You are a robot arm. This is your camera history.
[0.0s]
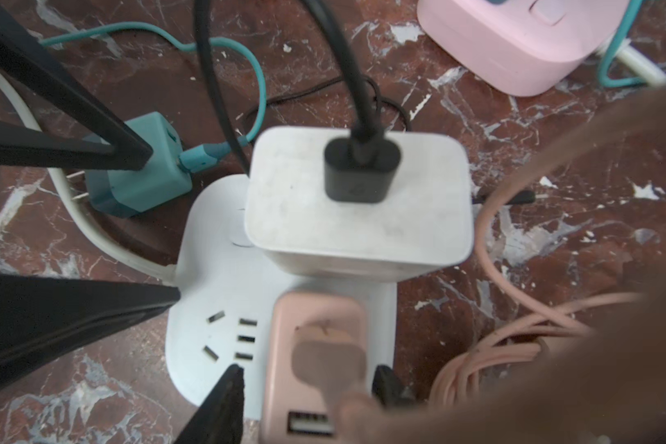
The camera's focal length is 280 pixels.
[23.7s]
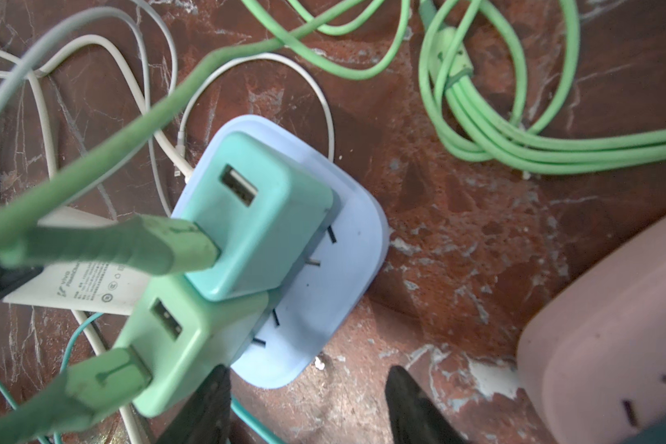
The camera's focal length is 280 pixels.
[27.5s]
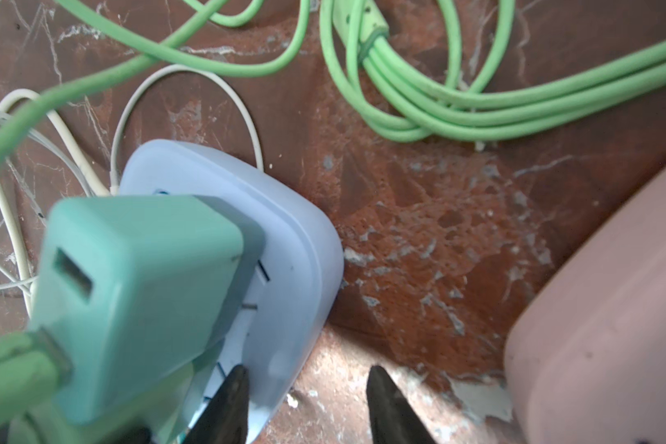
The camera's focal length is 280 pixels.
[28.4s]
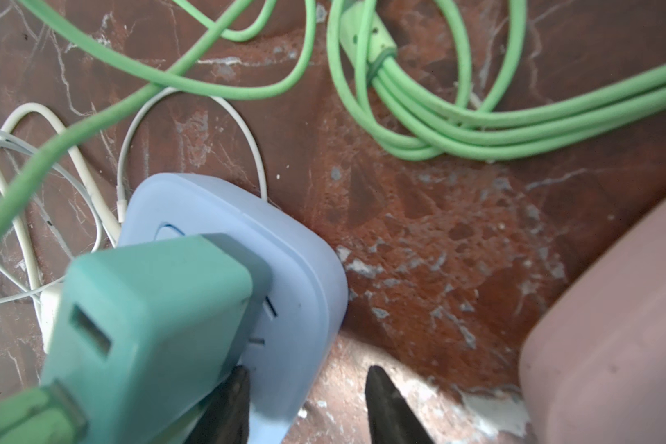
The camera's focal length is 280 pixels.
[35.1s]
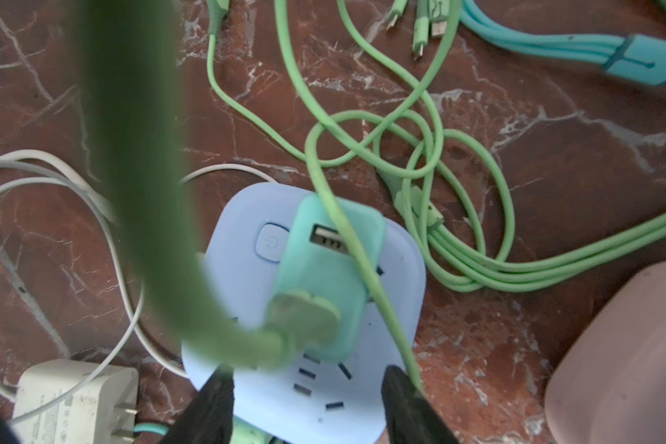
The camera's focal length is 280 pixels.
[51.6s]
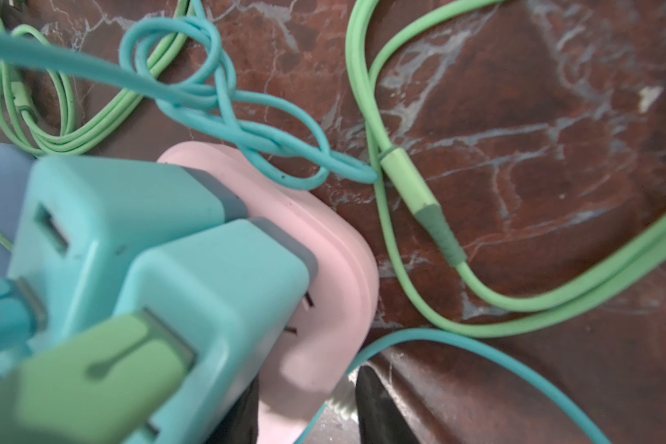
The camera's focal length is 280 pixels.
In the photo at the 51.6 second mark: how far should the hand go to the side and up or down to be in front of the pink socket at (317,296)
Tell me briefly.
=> I'd say 5 millimetres right and 26 millimetres up.
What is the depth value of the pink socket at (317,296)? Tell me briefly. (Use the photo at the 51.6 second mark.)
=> Maybe 89 millimetres.
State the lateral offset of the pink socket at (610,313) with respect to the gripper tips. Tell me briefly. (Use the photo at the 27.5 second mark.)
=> Approximately 63 millimetres right.
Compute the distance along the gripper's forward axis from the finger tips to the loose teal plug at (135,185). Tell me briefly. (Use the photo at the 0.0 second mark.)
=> The loose teal plug at (135,185) is 73 millimetres ahead.
